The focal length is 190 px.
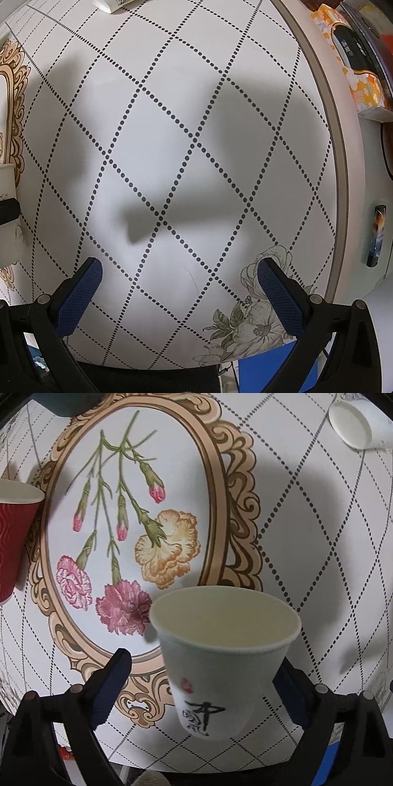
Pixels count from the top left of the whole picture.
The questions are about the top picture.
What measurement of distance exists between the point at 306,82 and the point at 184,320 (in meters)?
0.258

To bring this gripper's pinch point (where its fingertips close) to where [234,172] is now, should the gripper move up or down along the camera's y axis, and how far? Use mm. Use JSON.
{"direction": "up", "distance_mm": 60}

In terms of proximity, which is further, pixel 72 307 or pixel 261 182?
pixel 261 182

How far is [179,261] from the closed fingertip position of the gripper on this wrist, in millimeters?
18

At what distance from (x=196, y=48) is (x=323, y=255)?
0.230 m

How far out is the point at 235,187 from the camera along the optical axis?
13.9cm

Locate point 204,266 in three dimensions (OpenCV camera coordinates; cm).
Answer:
(0.7, 5.7, 14.5)

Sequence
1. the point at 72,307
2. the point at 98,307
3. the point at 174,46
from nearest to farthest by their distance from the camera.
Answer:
1. the point at 72,307
2. the point at 174,46
3. the point at 98,307

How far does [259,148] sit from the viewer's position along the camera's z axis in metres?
0.137

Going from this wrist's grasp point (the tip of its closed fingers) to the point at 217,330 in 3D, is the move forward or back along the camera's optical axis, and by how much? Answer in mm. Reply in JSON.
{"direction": "forward", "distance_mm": 31}

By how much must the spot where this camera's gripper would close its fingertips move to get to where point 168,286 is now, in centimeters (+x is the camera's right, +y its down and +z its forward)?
(-1.3, 3.5, 1.7)

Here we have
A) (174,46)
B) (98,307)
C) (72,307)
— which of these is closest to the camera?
(72,307)

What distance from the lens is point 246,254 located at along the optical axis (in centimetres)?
14.8

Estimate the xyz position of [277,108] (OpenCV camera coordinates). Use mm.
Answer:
(69, -73, 133)

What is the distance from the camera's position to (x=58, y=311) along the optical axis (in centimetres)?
5.0

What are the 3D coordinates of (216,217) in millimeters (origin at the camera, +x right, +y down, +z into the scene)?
(15, 16, 141)

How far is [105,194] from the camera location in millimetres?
129

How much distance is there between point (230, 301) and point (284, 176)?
12.2 centimetres

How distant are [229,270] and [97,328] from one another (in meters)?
0.158

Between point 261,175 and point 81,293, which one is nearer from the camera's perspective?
point 81,293

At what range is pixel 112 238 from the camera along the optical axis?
0.440 ft

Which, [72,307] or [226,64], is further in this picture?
[226,64]

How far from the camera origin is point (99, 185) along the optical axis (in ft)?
0.418

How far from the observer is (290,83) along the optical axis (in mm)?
130

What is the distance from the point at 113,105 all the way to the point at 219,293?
0.180 meters

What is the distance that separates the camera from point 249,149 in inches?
5.36

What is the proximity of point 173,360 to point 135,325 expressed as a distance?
8.1cm
